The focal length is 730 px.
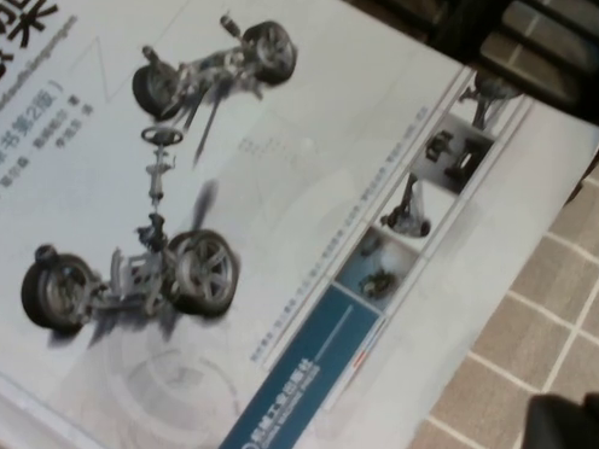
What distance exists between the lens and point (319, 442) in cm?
24.9

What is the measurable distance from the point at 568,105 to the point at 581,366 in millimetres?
144

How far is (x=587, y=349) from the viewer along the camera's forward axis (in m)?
0.381

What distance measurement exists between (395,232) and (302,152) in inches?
1.82

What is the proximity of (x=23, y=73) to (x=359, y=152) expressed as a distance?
131 millimetres

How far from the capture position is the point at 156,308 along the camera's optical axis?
0.259 meters

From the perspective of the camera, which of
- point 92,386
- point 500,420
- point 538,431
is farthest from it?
point 500,420

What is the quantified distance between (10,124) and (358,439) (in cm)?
17.2

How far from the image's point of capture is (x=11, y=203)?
0.268 m

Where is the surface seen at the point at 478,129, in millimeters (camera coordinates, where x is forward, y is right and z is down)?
(275, 66, -35)

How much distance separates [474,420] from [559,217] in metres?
0.120

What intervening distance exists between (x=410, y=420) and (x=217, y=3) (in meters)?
0.176

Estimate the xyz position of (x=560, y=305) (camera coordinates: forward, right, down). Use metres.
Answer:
(0.387, 0.137, 0.043)

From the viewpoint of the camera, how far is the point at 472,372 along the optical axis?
1.230 feet

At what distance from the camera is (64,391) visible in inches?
9.88

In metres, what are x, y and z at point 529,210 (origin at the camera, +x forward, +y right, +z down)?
(0.265, 0.082, -0.005)

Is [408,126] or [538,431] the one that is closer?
[538,431]

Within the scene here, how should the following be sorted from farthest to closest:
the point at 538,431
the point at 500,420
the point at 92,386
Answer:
the point at 500,420
the point at 92,386
the point at 538,431

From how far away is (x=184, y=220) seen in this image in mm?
269

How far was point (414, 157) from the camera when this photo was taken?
27.5 centimetres

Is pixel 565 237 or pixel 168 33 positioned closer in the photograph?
pixel 168 33

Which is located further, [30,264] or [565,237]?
[565,237]

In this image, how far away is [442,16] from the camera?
1.413 feet
